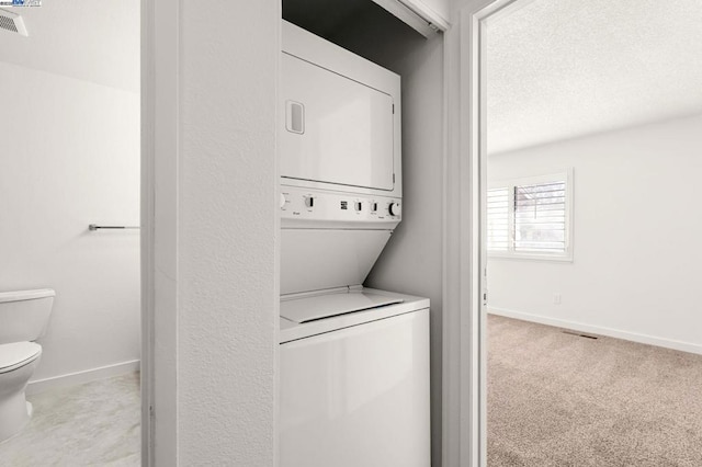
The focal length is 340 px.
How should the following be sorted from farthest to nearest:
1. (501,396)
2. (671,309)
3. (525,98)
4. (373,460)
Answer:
1. (671,309)
2. (525,98)
3. (501,396)
4. (373,460)

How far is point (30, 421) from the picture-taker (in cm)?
205

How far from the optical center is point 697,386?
2.80m

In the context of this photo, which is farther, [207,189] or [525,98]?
[525,98]

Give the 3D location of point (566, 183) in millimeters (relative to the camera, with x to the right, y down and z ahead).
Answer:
(2818, -653, 4469)

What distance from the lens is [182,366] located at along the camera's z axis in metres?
0.75

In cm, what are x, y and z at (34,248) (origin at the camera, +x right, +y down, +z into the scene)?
(-226, 11, 244)

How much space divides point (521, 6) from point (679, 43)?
176cm

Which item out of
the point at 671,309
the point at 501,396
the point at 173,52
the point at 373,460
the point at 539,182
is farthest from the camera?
the point at 539,182

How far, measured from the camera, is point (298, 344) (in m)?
1.04

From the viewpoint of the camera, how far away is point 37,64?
7.61 ft

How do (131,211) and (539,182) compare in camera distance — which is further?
(539,182)

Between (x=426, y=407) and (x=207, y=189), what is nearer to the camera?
(x=207, y=189)

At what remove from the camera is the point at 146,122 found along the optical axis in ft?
2.48

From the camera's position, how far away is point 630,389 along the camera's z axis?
2721 millimetres

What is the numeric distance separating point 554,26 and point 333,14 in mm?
1361

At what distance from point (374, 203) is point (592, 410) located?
7.39ft

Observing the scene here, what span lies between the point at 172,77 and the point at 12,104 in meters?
2.58

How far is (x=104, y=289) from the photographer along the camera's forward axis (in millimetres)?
2664

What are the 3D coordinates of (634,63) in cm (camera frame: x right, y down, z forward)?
(206, -124, 248)

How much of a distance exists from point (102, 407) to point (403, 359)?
2.15 meters

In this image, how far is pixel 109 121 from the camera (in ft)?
8.60

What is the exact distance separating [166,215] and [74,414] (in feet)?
7.46
